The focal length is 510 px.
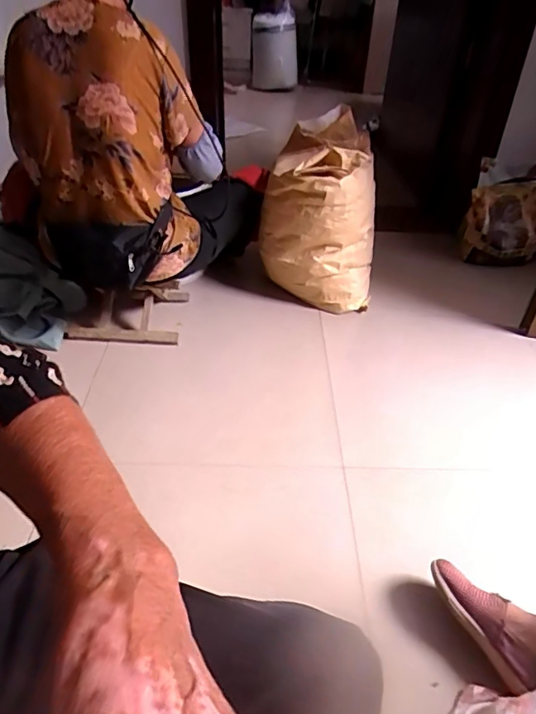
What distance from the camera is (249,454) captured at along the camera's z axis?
1.081 meters

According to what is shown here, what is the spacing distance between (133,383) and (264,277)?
2.511 feet

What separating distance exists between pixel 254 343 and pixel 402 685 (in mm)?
858

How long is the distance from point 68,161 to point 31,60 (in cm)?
19.3

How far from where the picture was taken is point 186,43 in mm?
1781

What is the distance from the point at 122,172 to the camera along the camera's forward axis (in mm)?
1074

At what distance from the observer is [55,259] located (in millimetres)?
1282

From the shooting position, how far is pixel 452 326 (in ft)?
5.077

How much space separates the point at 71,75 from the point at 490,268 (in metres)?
1.395

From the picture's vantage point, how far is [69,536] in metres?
0.247

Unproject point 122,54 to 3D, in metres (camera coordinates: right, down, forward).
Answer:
(-0.293, -0.613, 1.024)

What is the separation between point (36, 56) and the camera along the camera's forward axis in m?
1.008

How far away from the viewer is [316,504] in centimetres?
100.2

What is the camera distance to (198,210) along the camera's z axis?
4.272 feet

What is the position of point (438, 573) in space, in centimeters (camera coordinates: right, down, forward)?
(27.9, 35.3, 82.7)

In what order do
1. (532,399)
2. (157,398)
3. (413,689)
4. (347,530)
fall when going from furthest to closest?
(532,399)
(157,398)
(347,530)
(413,689)

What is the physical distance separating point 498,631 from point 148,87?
1187mm

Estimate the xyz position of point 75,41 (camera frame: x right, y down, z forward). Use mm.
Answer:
(-384, -630, 1012)

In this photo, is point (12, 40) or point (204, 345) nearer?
point (12, 40)

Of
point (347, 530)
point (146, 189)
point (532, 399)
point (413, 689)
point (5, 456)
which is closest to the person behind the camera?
point (5, 456)

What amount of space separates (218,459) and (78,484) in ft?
2.693

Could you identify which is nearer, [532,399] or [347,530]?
[347,530]

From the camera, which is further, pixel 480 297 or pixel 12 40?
pixel 480 297
